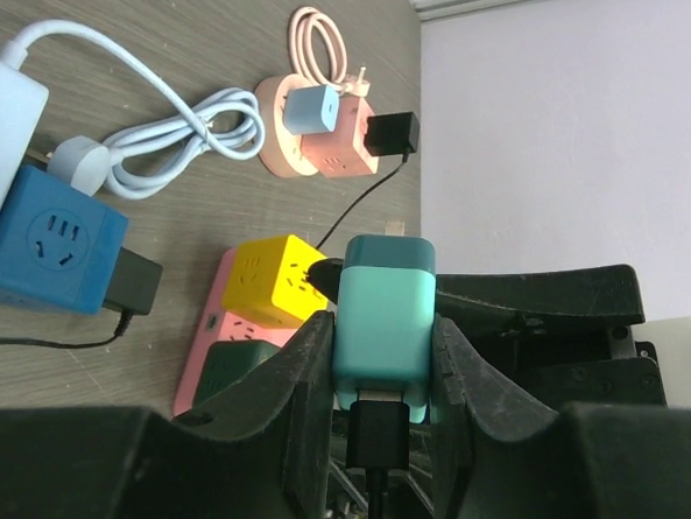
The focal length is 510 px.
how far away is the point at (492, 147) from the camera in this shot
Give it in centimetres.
87.6
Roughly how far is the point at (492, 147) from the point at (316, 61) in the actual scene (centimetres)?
41.1
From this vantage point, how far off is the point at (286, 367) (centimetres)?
9.9
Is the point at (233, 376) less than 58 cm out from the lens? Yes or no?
yes
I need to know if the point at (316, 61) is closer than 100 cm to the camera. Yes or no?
yes
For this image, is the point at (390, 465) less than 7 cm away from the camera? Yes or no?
no
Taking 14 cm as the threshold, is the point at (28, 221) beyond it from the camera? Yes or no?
yes
